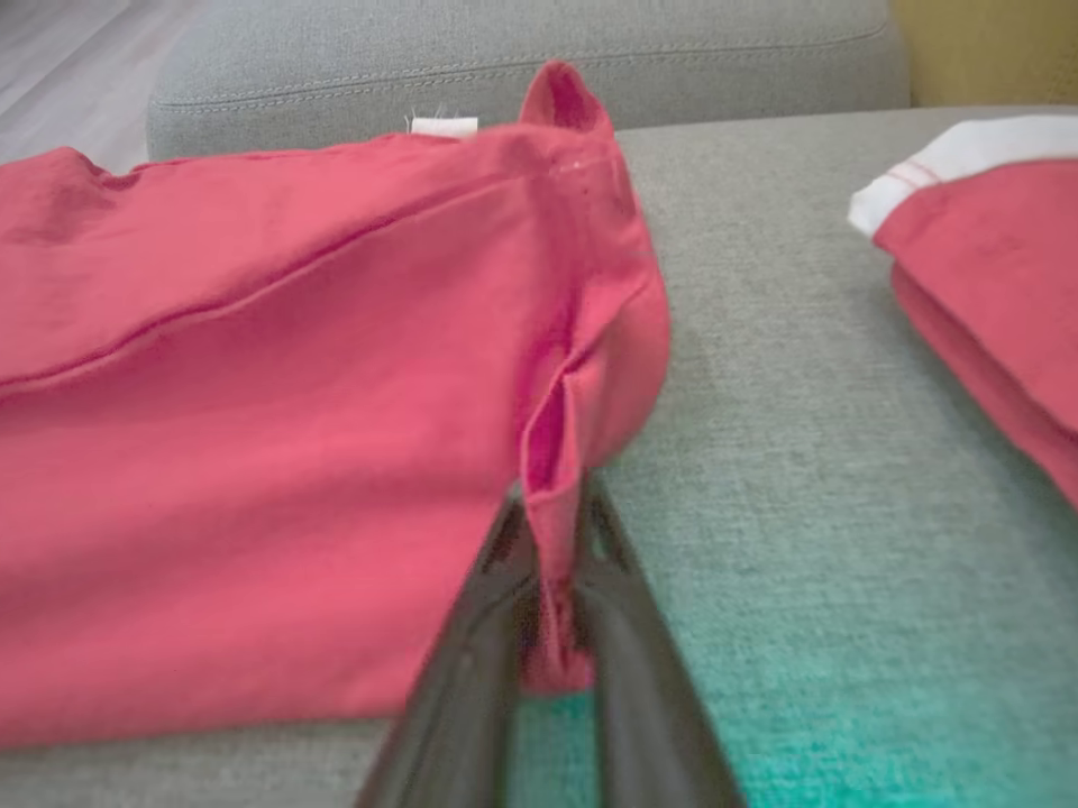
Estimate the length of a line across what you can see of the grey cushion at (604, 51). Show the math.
Physical span ≈ 50.0 cm
Edges: (159, 81), (895, 33)
Apparent span = √((895 − 159)² + (81 − 33)²) = 738 px
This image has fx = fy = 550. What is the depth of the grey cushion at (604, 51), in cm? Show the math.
Depth = focal length × physical span / apparent span = 550 × 50.0 / 738 = 37.3 cm
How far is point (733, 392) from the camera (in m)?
0.118
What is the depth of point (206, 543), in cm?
10.1
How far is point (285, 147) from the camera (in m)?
0.362
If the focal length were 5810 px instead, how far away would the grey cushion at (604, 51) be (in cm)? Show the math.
Depth = focal length × physical span / apparent span = 5810 × 50.0 / 738 = 393.6 cm
